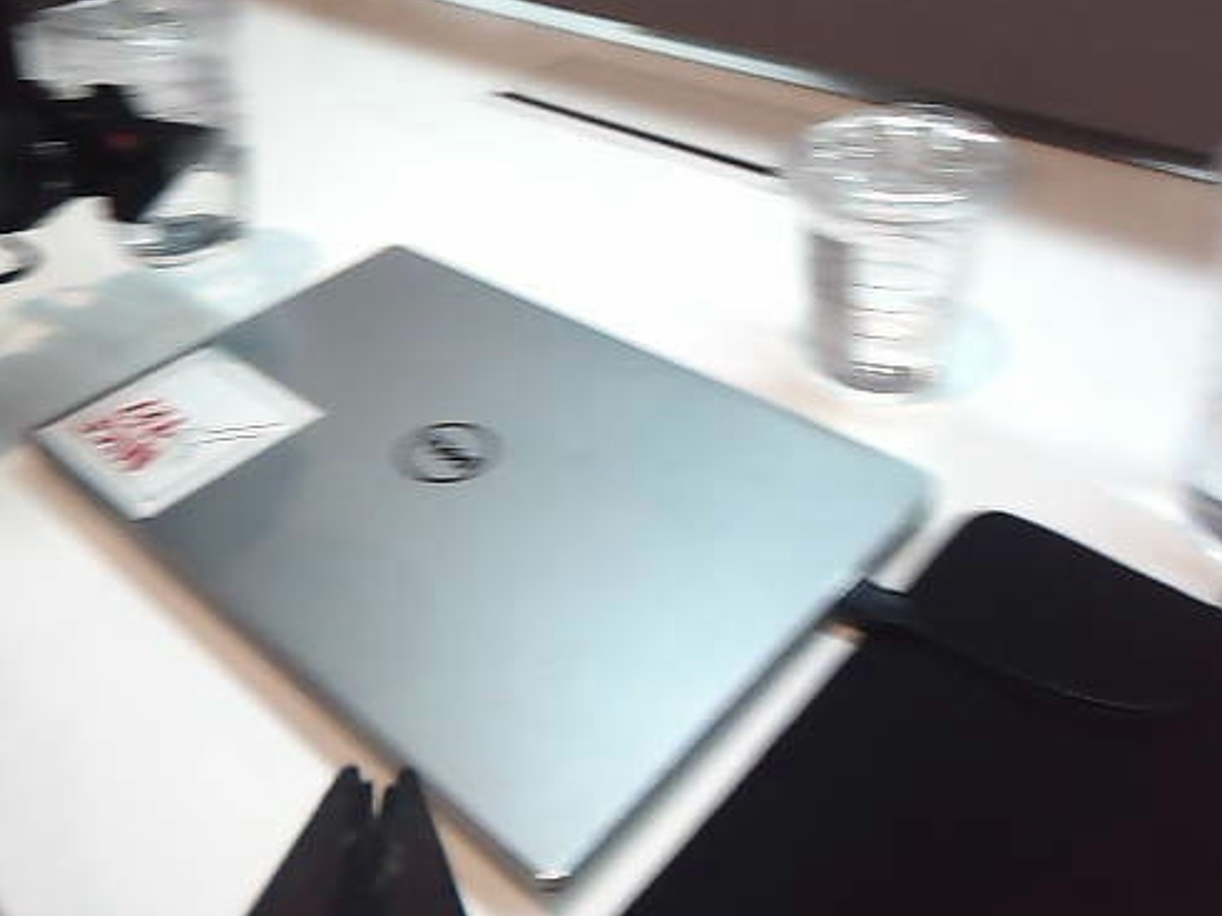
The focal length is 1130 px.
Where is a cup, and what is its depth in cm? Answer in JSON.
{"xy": [899, 182], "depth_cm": 46.5}
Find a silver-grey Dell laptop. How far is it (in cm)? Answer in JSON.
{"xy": [533, 543], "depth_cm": 42.9}
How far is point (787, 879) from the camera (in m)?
0.324
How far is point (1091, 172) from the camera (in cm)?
68.7
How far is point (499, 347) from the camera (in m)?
0.540
